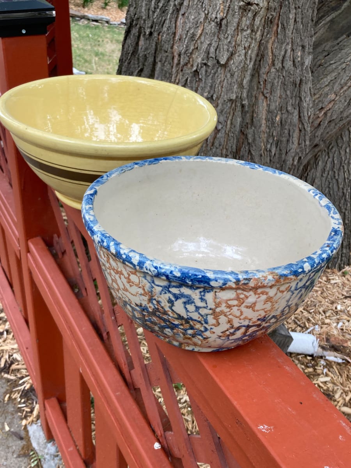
The bowl rim at <212, 273>: how long? Tell me briefly.
=> close to 8.7 in
How far does the camera sit from the bowl rim at <212, 273>? Tell me briefly.
=> 22.4 in or so.
